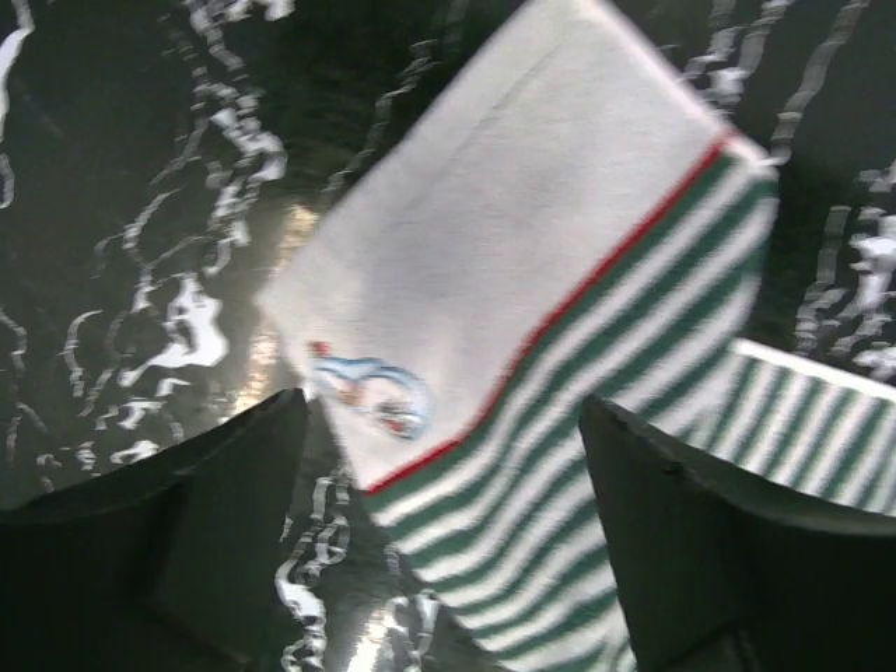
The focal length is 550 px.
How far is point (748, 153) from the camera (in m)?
0.214
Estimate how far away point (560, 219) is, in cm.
21.7
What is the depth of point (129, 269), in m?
0.219
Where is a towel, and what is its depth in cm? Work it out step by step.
Location: (555, 244)
Endpoints: (391, 536), (754, 145)
Apparent size = √((754 - 391)² + (536 - 145)²) = 534 px
Physical size ≈ 22.4 cm
Depth = focal length × physical size / apparent size = 550 × 22.4 / 534 = 23.1 cm
